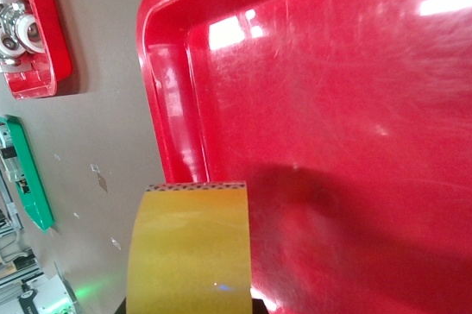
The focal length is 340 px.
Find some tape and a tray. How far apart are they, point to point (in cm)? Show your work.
Tape: pixel (189, 301), depth ≈ 13.4 cm
Tray: pixel (339, 97), depth ≈ 16.4 cm
Offset across the image ≈ 11.5 cm
Depth offset = 16.4 - 13.4 = 3.0 cm
Straight-line distance = √(offset across the image² + depth offset²) = √(11.5² + 3.0²) = 11.9 cm
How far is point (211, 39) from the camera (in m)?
0.22
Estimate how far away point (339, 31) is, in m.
0.15
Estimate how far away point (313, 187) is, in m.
0.20
